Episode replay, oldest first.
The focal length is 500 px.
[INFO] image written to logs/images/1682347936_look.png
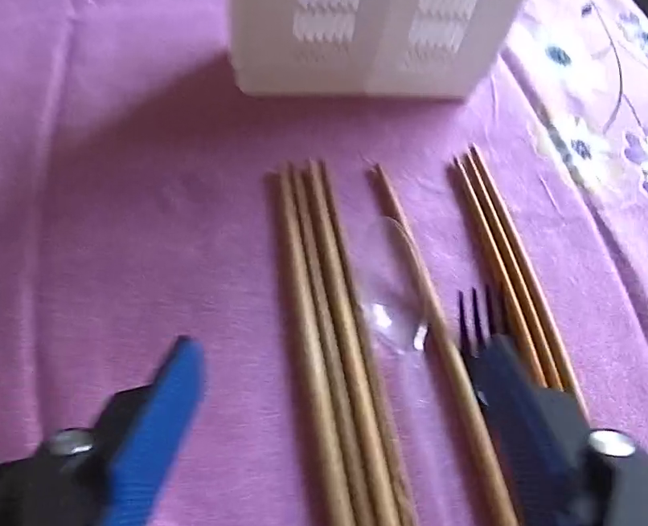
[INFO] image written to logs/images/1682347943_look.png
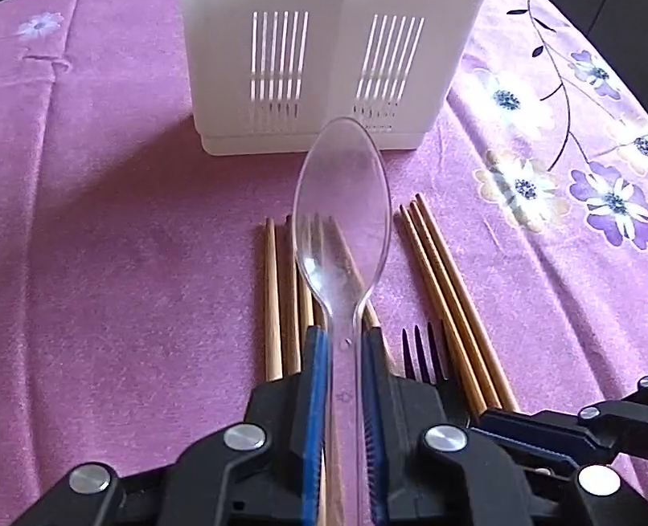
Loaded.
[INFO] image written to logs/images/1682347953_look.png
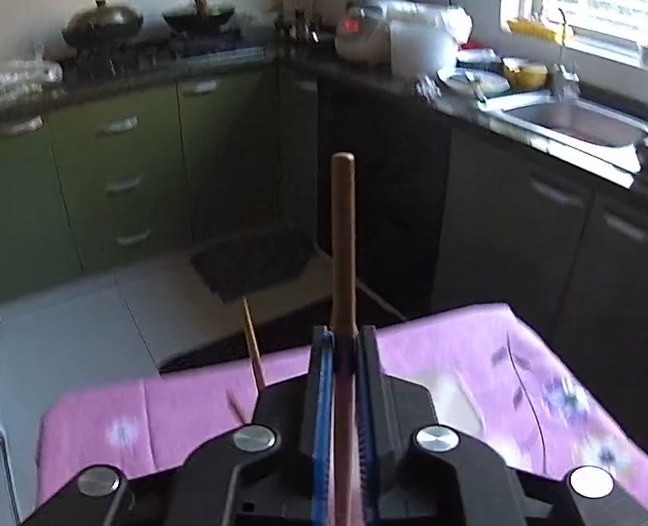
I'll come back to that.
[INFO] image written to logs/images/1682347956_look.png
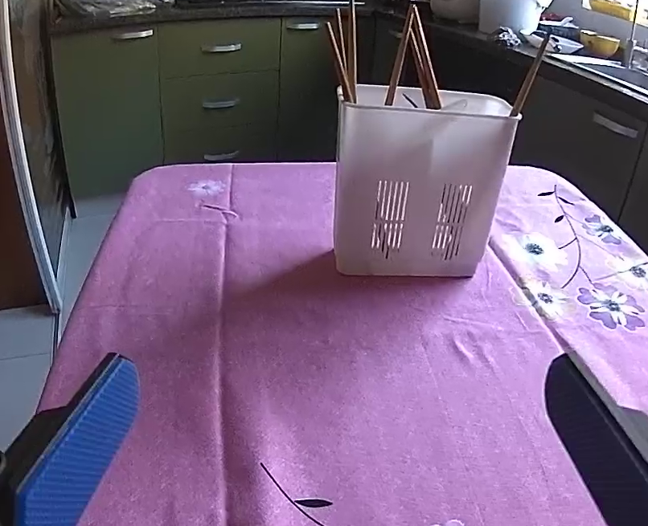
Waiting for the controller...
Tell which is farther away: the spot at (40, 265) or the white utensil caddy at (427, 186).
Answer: The spot at (40, 265)
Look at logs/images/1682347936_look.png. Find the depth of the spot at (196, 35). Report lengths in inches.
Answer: About 10.2in
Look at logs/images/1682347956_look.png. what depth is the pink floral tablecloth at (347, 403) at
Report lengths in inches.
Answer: About 12.8in
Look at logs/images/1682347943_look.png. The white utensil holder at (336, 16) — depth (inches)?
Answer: About 7.8in
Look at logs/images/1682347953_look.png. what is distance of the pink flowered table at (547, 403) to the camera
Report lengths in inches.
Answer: About 19.7in
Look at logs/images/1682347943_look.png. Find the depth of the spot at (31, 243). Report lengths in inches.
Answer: About 9.0in
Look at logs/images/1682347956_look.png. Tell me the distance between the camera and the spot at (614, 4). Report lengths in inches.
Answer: About 52.4in
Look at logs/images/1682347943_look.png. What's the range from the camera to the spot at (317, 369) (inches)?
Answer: About 4.1in
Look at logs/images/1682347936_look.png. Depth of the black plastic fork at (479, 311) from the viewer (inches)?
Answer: About 8.0in
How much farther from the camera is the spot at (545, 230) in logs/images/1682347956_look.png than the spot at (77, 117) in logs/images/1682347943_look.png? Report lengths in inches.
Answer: 9.9in
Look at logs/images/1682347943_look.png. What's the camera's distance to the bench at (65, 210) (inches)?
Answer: About 9.5in
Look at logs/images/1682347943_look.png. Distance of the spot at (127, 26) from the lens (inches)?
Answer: About 13.1in
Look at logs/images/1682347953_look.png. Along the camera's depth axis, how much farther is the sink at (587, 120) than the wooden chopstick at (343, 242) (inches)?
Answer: About 42.6in
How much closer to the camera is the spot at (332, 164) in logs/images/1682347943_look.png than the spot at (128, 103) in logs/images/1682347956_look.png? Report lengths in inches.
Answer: 60.4in
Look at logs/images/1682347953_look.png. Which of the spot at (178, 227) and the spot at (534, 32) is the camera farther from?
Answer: The spot at (178, 227)
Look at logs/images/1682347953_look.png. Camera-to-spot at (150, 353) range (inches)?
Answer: About 61.6in
